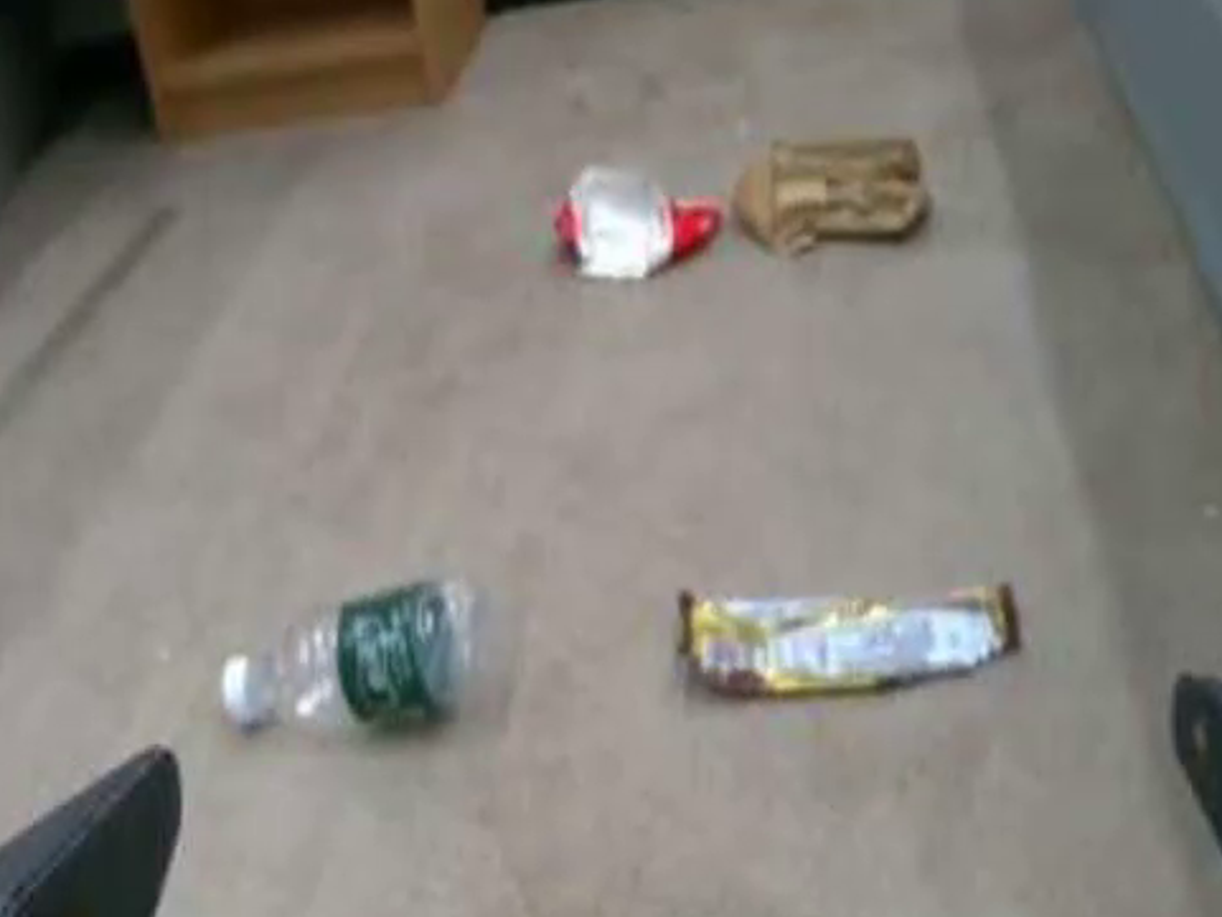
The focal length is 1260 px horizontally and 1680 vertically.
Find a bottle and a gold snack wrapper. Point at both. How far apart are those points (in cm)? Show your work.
Bottle: pixel (382, 664), depth ≈ 74.8 cm
Gold snack wrapper: pixel (748, 643), depth ≈ 77.0 cm
Offset in the image plane ≈ 22.0 cm
Depth offset = 77.0 − 74.8 = 2.2 cm
Straight-line distance = √(offset in the image plane² + depth offset²) = √(22.0² + 2.2²) = 22.1 cm
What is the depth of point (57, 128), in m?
1.843
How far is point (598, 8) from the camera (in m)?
1.807
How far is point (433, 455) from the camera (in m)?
1.010
